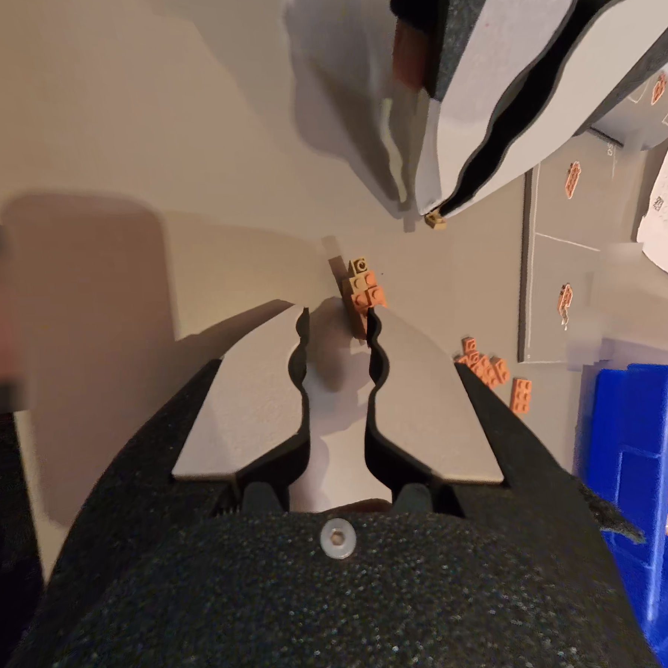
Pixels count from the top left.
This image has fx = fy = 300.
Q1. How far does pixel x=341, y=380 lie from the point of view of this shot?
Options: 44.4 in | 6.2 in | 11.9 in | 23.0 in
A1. 6.2 in

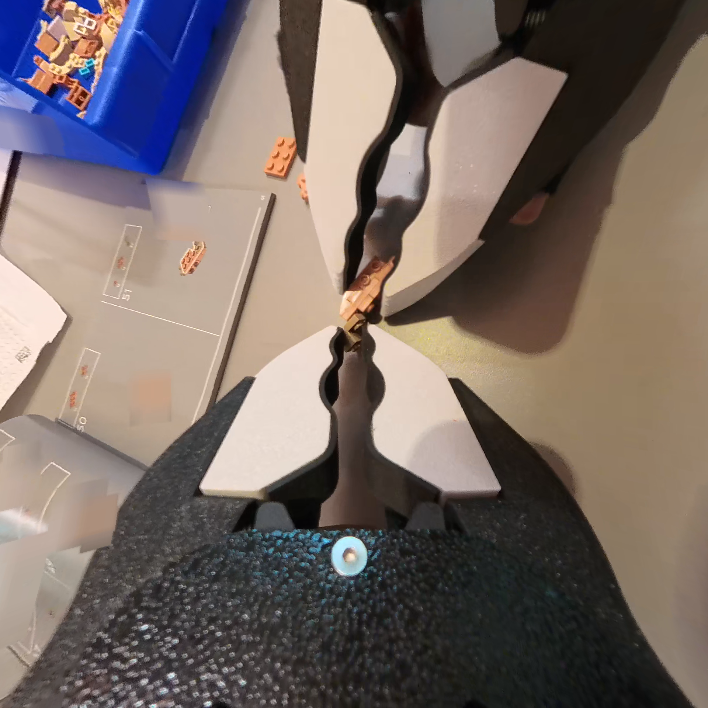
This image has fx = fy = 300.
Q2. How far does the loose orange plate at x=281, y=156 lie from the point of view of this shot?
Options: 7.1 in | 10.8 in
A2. 7.1 in

